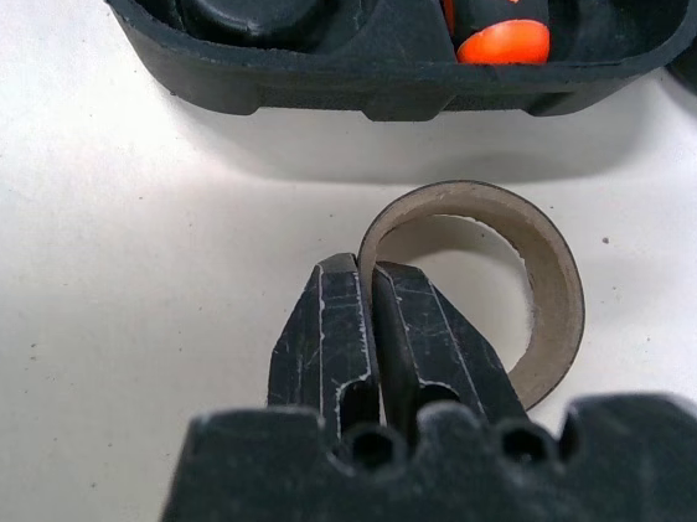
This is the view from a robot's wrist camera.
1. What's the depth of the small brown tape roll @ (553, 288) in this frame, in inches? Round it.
4in
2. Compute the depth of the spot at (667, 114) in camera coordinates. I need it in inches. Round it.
6in
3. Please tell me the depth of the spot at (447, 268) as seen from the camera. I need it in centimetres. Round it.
12cm
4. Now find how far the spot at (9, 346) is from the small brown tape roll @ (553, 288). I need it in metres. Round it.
0.12m
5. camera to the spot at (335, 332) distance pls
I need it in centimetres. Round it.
7cm
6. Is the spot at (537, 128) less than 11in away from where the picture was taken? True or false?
true
